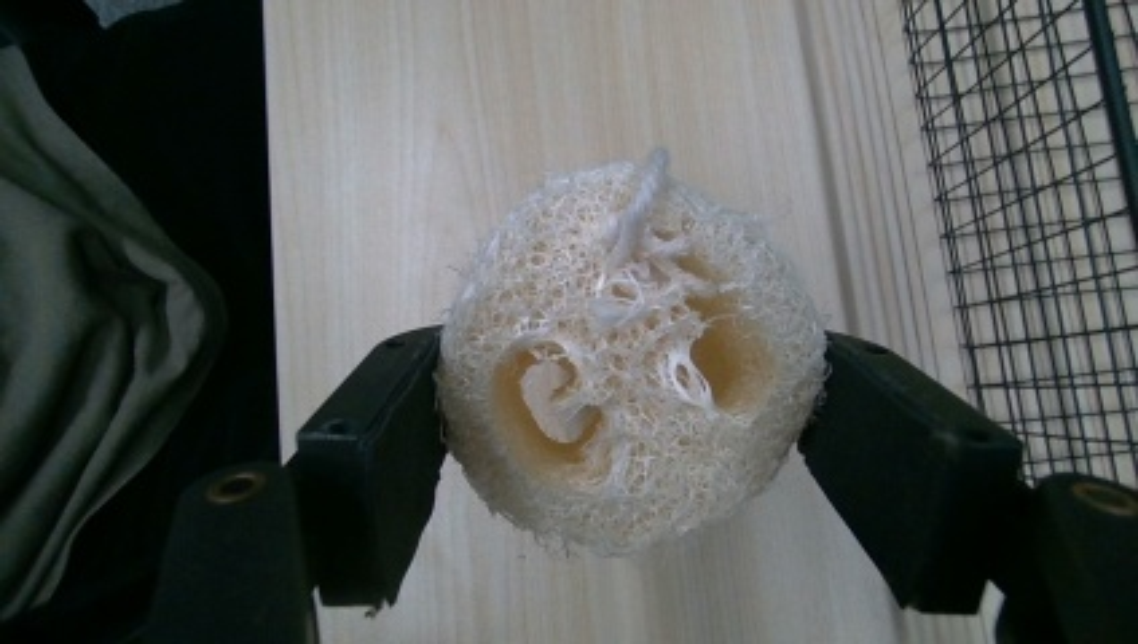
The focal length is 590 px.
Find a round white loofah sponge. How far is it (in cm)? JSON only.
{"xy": [634, 366], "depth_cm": 8.0}
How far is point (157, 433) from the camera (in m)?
0.306
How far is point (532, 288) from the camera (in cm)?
8.0
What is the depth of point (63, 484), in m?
0.286
